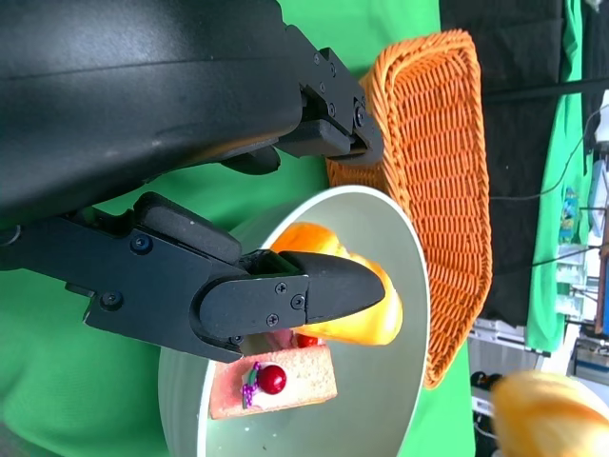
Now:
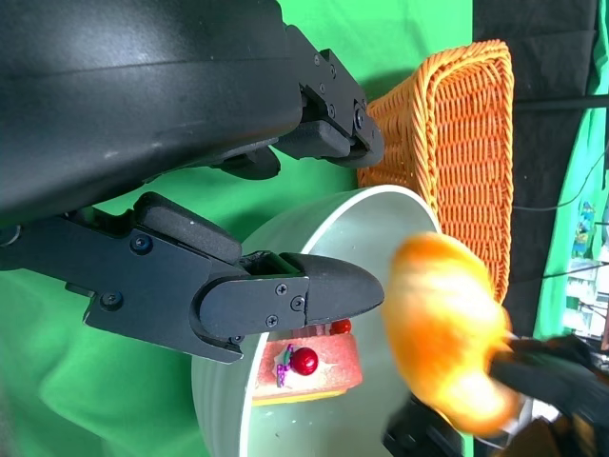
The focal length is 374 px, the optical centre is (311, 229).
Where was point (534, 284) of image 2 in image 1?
[524, 272]
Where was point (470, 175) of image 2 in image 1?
[445, 168]
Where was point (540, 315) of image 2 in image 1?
[532, 303]
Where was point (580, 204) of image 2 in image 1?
[563, 190]
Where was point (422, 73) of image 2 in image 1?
[379, 65]
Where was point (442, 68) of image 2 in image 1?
[400, 58]
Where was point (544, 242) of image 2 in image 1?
[531, 230]
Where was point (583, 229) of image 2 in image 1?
[568, 215]
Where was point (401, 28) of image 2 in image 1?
[364, 23]
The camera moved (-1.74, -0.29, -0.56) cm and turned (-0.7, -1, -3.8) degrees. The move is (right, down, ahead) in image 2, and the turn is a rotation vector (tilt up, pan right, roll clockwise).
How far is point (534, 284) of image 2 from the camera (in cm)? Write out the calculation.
Same point in image 1: (524, 272)
Lens distortion: small
Without the rotation = (524, 272) rotated by (0.7, 1, 3.8) degrees = (529, 282)
Disparity in x = 529 − 534 = -5 px, too small to triangulate
Depth by eye ≈ 91.9 cm
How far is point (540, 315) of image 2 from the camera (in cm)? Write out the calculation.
Same point in image 1: (532, 303)
Lens distortion: small
Without the rotation = (532, 303) rotated by (0.7, 1, 3.8) degrees = (535, 314)
Disparity in x = 535 − 540 = -5 px, too small to triangulate
Depth by eye ≈ 94.0 cm
